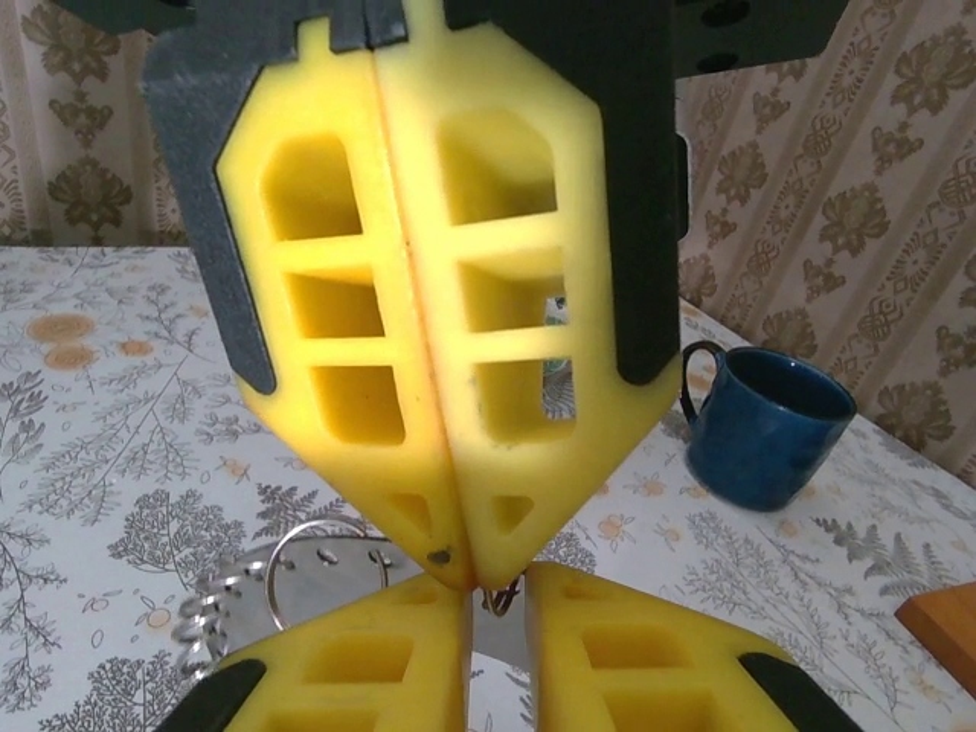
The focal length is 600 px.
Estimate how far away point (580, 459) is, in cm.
6.2
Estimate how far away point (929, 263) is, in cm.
53.0
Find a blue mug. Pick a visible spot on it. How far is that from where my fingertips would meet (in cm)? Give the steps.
Where the fingertips would meet: at (500, 592), depth ≈ 9.3 cm
Blue mug: at (773, 415), depth ≈ 36.8 cm
Ahead = object depth - fingertip depth = 36.8 - 9.3 = 27.5 cm
Right of the fingertips ≈ 17.4 cm
Down from the fingertips ≈ -0.5 cm
Straight-line distance = √(ahead² + right² + down²) = √(27.5² + 17.4² + (-0.5)²) = 32.5 cm
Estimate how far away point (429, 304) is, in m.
0.059
